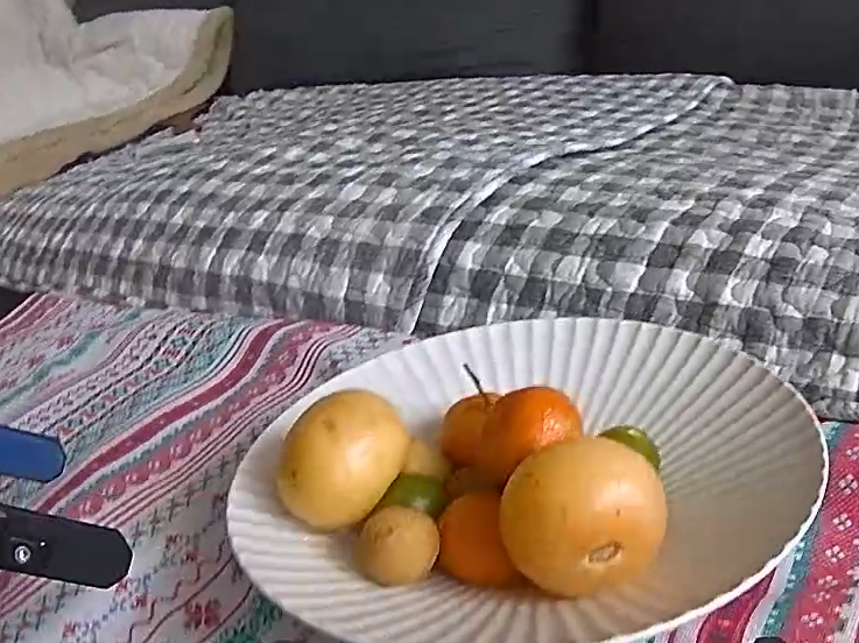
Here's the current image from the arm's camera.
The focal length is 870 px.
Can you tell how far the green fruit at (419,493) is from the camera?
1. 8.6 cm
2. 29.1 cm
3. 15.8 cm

2

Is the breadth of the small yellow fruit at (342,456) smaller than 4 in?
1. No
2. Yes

2

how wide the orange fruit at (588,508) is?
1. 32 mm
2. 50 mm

2

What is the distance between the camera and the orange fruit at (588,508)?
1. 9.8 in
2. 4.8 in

1

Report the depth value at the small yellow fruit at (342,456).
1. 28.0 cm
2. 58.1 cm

1

